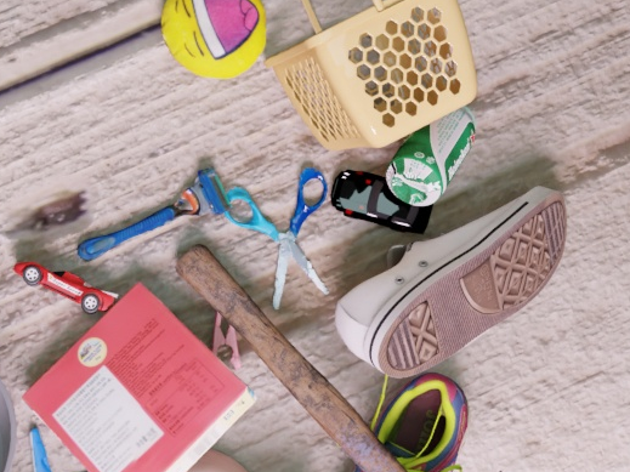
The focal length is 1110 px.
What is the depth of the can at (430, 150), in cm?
96.3
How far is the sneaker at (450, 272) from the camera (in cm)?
97.8
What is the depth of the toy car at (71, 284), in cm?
95.9
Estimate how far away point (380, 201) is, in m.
0.97
